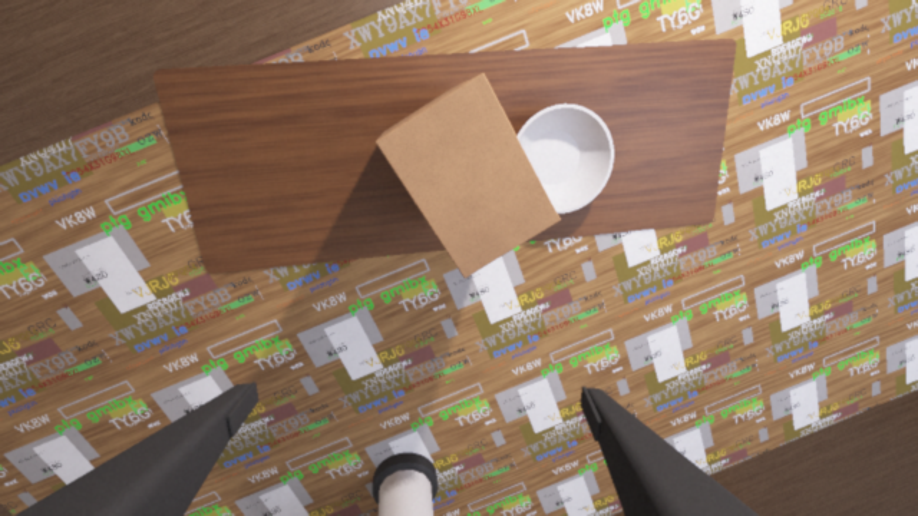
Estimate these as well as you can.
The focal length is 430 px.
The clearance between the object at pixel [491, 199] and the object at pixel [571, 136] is 0.005 m.
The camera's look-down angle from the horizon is 70°.
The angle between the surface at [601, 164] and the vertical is 32°.
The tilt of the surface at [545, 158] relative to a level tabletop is 0°.
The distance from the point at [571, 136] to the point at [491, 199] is 0.226 m.
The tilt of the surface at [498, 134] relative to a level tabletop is 0°.
